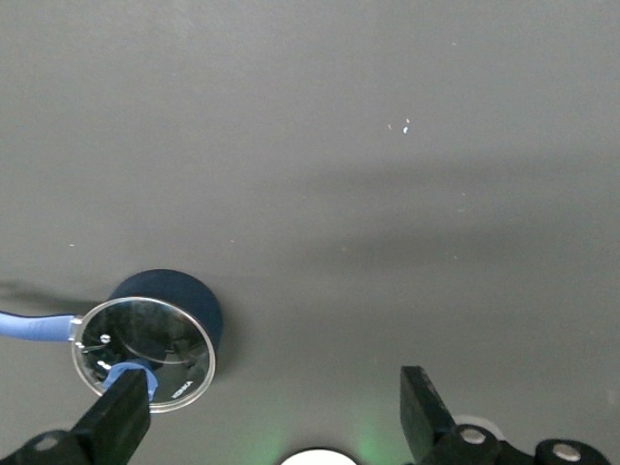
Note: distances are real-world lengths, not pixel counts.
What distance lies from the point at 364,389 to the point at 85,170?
490 mm

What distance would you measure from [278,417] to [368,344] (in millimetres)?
188

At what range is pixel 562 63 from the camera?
19.13 inches

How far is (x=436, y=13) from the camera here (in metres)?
0.465

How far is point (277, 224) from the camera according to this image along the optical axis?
54.9 cm

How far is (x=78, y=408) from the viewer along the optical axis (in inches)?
25.51

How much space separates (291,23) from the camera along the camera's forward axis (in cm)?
46.5

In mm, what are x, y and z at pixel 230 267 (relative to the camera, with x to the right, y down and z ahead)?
(-105, 46, 570)

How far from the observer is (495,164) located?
52.7 centimetres

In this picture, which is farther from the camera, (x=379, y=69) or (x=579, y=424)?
(x=579, y=424)

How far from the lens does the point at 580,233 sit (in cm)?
56.2

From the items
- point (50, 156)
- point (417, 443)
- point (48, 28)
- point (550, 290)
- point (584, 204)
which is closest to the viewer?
point (417, 443)

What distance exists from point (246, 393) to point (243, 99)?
42.3 cm

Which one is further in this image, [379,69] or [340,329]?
[340,329]

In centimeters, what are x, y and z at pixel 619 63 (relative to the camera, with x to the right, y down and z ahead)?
(34.8, -19.0, 48.7)

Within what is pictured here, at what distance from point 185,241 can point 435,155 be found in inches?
13.06

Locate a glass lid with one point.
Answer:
(145, 352)

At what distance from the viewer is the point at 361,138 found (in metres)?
0.513
